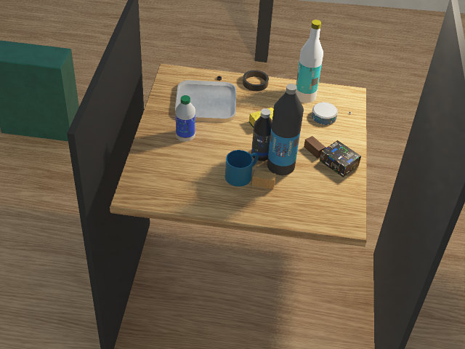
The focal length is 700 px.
Is the separation between the mug @ column 242, row 163 and the camera under 1 m? Return a boolean.
=> false
Who's farther from the camera here, the spot at pixel column 320, row 342 or the bottle @ column 309, row 65? Answer in a sentence.
=> In this photo, of the spot at pixel column 320, row 342 and the bottle @ column 309, row 65, the more distant one is the spot at pixel column 320, row 342.
How far is the spot at pixel column 356, row 161 from me, looking through this camera? (in meters) No need to be exact. Answer in a sentence.
=> From the lens, the spot at pixel column 356, row 161 is about 2.2 m away.
